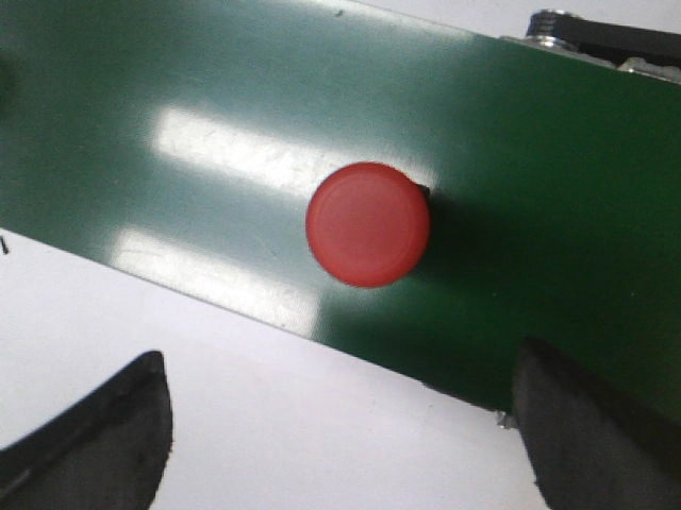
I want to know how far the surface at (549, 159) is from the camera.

0.217 m.

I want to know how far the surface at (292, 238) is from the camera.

0.236 m.

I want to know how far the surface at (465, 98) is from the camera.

0.221 m.

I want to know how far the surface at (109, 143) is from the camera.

0.248 m.

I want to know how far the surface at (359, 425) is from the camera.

0.310 m.

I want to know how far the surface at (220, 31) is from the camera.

0.238 m.

